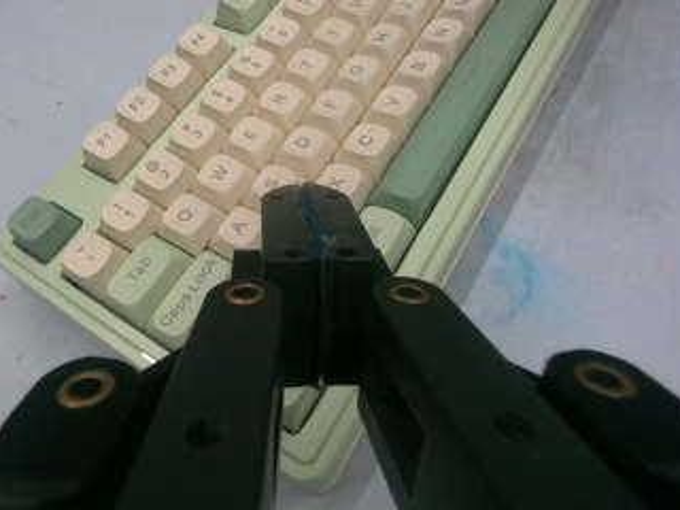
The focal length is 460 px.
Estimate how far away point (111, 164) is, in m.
0.17
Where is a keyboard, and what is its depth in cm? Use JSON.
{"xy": [370, 98], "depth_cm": 16.5}
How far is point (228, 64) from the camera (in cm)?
18.7
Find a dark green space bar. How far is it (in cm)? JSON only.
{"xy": [417, 175], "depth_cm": 14.4}
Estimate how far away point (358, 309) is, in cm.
8.2
